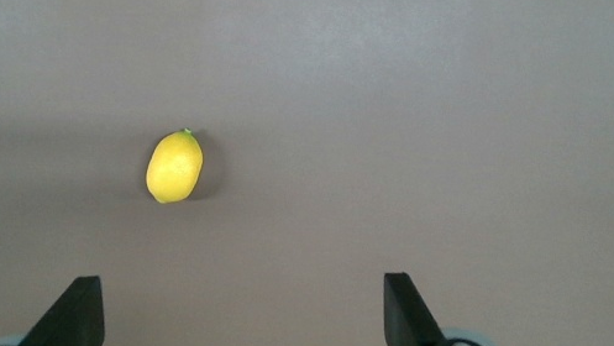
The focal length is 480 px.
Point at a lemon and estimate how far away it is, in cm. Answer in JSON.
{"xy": [176, 163], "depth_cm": 54.9}
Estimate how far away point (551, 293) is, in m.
0.634
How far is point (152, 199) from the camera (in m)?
0.615
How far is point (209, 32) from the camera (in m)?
0.598
